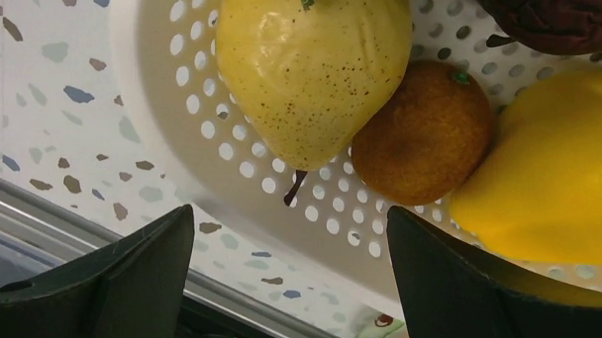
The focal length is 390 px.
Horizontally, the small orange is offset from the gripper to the right.
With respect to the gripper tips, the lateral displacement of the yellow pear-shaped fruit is 0.7 cm to the right.
